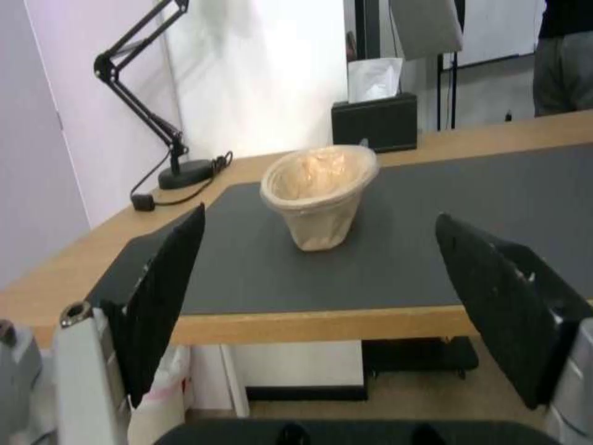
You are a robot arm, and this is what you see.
Which one is closer to the lens, the surface at (454, 49) or the surface at (81, 99), in this image?
The surface at (81, 99).
camera to the surface at (449, 410) distance pls
Roughly 114cm.
Let me know the depth of the surface at (79, 179).
Roughly 101cm.
Which of the surface at (362, 24) and the surface at (148, 216) is at the greater distance from the camera?
The surface at (362, 24).
Estimate how far from the lens the surface at (577, 77) is.
Roughly 98cm.
